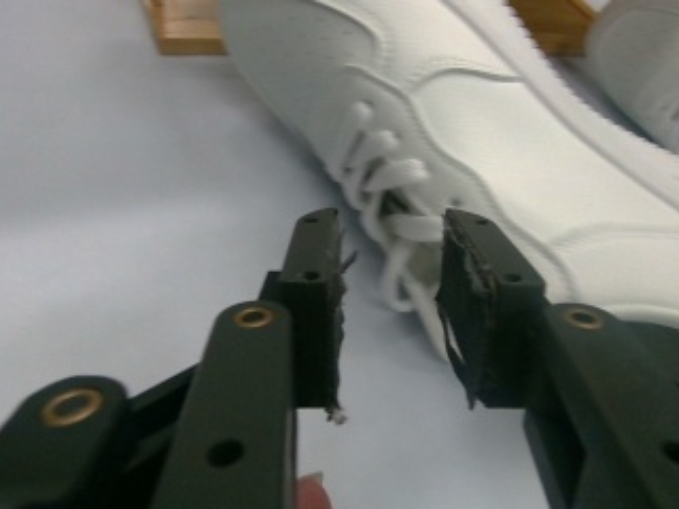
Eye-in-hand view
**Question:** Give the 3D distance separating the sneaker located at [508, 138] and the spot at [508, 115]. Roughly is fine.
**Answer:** 1 cm

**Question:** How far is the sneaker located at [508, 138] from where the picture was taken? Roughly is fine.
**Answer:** 16 cm

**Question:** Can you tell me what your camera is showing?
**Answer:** My dark gripper jaws are open in front of a white lace-up shoe lying on its side on a pale surface, with part of another white item and some wood behind it.

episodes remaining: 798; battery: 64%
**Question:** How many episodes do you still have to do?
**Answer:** I have 798 episodes remaining.

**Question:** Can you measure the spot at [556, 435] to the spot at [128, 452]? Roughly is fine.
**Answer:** 6 cm

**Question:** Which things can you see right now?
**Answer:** I can see a white shoe with laces, part of another white shoe-like item, some wooden pieces, my gripper jaws and a bit of a fingertip.

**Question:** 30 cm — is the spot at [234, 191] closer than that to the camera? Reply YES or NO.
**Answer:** YES

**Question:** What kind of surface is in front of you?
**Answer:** A smooth, pale whitish-grey surface

